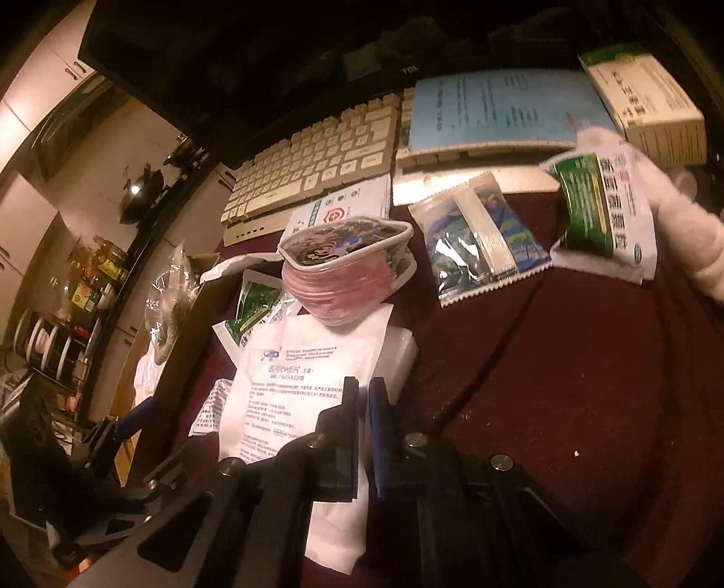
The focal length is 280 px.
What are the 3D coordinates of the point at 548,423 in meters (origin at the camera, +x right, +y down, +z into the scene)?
(0.084, 0.049, 0.094)

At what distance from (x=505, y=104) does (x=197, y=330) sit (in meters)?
0.35

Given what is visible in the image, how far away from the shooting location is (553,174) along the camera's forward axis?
0.11 meters

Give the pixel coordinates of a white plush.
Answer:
(693, 235)

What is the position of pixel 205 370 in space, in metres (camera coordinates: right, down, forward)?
(-0.154, 0.058, 0.248)

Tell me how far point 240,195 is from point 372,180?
0.23m

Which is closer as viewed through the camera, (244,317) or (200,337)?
(244,317)

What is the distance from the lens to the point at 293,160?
0.30 m

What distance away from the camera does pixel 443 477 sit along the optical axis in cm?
6.2

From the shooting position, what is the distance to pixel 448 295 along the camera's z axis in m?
0.15

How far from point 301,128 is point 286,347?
312mm

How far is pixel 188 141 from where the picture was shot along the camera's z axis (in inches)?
40.72

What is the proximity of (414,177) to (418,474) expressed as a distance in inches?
8.47

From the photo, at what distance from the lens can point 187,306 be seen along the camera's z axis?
0.806ft

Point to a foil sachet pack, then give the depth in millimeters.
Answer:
(478, 230), 148 millimeters

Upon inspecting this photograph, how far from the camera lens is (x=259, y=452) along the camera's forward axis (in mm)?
132

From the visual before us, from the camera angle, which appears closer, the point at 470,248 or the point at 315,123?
the point at 470,248

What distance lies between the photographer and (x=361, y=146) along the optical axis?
238 mm
